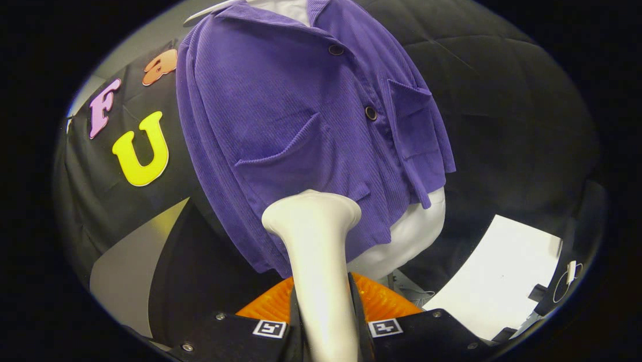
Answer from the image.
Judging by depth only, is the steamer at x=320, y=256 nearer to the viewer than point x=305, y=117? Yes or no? yes
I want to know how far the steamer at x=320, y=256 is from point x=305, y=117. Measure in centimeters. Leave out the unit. 18.0
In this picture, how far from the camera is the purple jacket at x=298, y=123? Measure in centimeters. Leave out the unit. 21.9
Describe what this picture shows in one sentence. A gripper holds a cream-coloured object with a flared end in front of a purple ribbed jacket on a white form, with colourful letters on black fabric to the left.
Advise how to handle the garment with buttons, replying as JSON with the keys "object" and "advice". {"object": "purple ribbed jacket", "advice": "Grip the fabric gently by an edge, and avoid pulling on the buttons or pockets."}
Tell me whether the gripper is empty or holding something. The gripper is holding something.
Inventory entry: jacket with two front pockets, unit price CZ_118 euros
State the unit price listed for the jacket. CZ_118 euros
